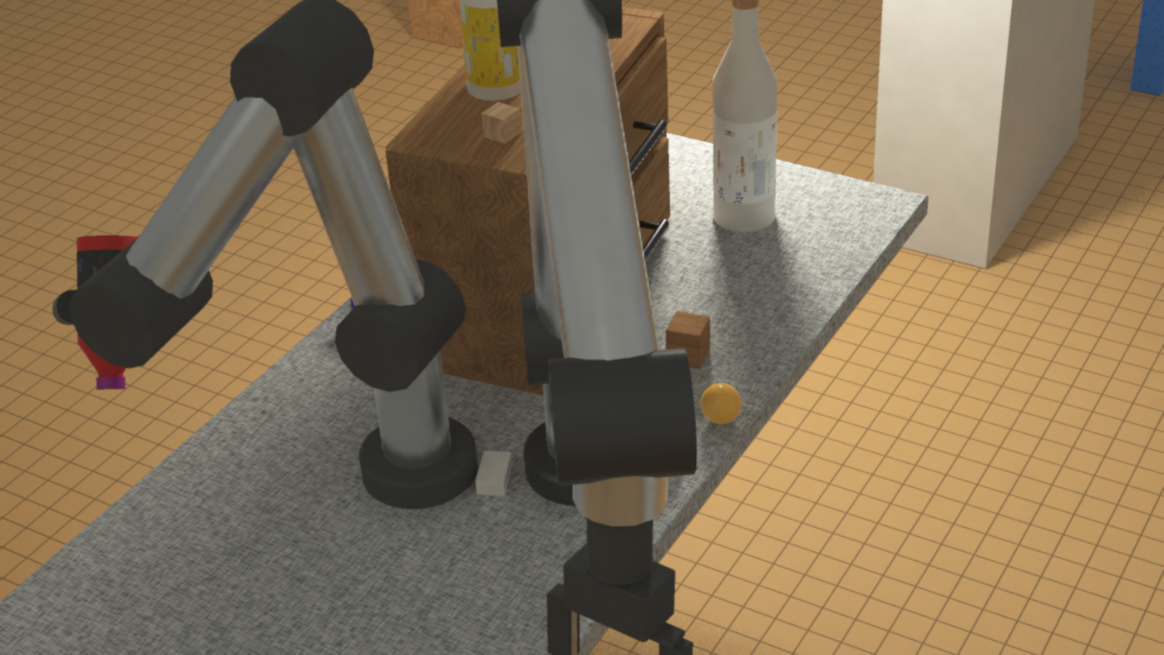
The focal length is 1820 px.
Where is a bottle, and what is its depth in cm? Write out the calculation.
Pixel: (744, 128)
Endpoints: (712, 115), (776, 115)
Size in the image = 776 - 712 = 64 px
Physical size ≈ 7.5 cm
Distance from the camera = focal length × physical size / size in the image = 1820 × 7.5 / 64 = 213.3 cm
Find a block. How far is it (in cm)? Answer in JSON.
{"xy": [494, 473], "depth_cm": 183.0}
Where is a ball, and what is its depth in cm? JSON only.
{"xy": [721, 403], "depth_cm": 187.7}
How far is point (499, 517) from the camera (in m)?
1.802
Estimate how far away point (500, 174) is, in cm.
181.1
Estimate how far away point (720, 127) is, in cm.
213.7
